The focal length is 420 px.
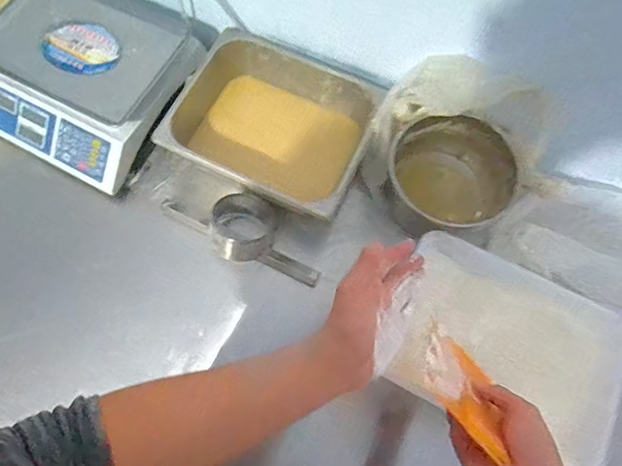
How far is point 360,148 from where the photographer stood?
2.283 ft

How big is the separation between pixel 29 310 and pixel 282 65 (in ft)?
2.053

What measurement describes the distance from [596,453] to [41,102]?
0.982 m

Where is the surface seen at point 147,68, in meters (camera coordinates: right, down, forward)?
(-0.283, -0.284, 0.705)

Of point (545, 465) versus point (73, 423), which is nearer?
point (73, 423)

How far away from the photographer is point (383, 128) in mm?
700

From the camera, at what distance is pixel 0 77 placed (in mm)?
709

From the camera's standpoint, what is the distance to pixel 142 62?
28.02 inches

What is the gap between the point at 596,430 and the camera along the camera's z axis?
0.586 meters

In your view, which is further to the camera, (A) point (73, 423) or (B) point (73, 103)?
(B) point (73, 103)

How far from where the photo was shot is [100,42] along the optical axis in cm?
71.7

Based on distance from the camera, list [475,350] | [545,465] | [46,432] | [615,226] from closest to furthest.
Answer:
[46,432], [545,465], [475,350], [615,226]

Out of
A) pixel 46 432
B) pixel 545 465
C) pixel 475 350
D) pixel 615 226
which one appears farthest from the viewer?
pixel 615 226

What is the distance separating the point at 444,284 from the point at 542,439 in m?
0.300

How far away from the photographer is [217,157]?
2.549 feet

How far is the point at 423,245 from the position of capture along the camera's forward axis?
2.162 ft

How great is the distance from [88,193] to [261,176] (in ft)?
1.046

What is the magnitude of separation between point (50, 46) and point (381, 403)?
96.4 centimetres

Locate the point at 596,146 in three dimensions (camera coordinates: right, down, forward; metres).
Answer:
(0.449, -0.137, 0.714)

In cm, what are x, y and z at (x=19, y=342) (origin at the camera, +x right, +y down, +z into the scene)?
(-49.1, 18.5, 66.9)

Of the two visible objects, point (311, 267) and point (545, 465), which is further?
point (311, 267)

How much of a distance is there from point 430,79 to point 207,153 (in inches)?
15.79

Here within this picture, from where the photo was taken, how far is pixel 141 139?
0.713m
